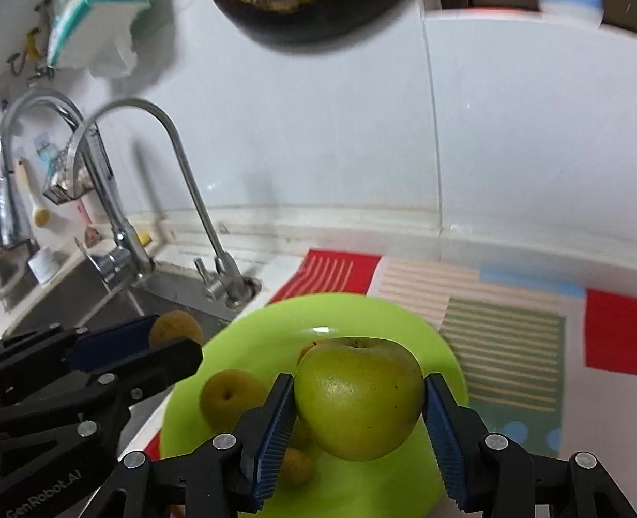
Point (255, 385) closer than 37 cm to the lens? yep
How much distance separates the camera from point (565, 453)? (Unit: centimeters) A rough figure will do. about 12 cm
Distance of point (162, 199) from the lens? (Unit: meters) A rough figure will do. about 0.54 m
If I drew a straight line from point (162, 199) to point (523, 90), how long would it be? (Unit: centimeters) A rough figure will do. about 57 cm
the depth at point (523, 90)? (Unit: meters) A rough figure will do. about 0.19 m
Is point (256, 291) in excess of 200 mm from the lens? yep
